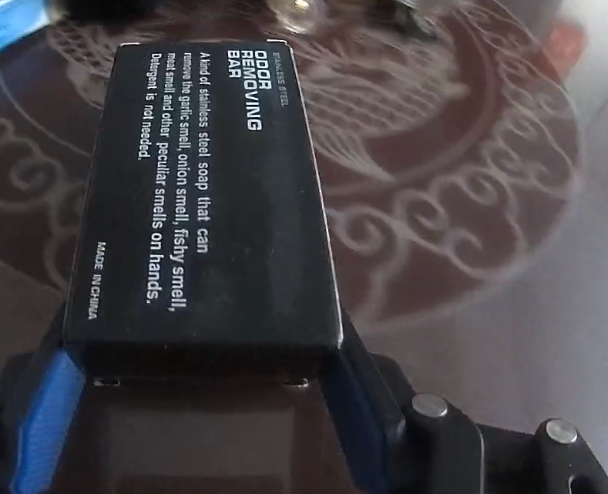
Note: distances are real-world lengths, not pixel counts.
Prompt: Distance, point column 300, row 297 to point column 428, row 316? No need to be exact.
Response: 4 cm

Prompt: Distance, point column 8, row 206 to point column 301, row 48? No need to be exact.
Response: 12 cm

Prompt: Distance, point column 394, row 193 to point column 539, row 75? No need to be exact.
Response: 13 cm

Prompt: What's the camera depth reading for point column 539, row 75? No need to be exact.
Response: 20 cm

